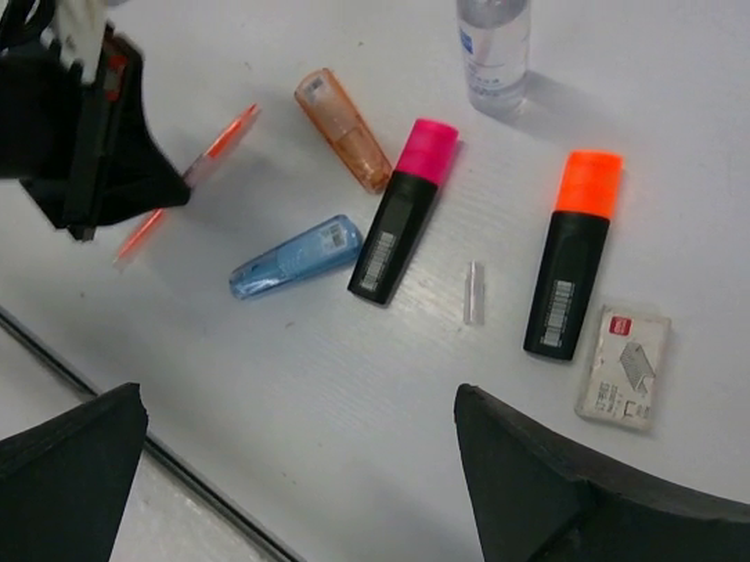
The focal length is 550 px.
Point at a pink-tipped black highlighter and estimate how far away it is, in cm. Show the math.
Pixel: (404, 229)
Edge pixels: (366, 301), (442, 123)
Span in pixels = √((442 - 366)² + (301 - 123)²) = 194 px
Real span ≈ 10.6 cm
Distance from the camera = focal length × real span / span in pixels = 550 × 10.6 / 194 = 30.1 cm
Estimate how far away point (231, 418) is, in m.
0.335
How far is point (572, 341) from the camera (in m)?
0.265
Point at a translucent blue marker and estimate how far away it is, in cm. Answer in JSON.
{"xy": [296, 255], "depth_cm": 31.7}
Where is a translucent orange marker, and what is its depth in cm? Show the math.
Pixel: (342, 128)
Edge pixels: (328, 144), (364, 120)
Span in pixels = √((364 - 328)² + (144 - 120)²) = 43 px
Real span ≈ 2.5 cm
Distance from the camera = focal length × real span / span in pixels = 550 × 2.5 / 43 = 32.0 cm
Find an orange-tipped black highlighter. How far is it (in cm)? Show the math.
Pixel: (573, 249)
Edge pixels: (545, 358), (599, 151)
Span in pixels = √((599 - 545)² + (358 - 151)²) = 214 px
Real span ≈ 10.6 cm
Distance from the camera = focal length × real span / span in pixels = 550 × 10.6 / 214 = 27.2 cm
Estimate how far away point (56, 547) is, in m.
0.101
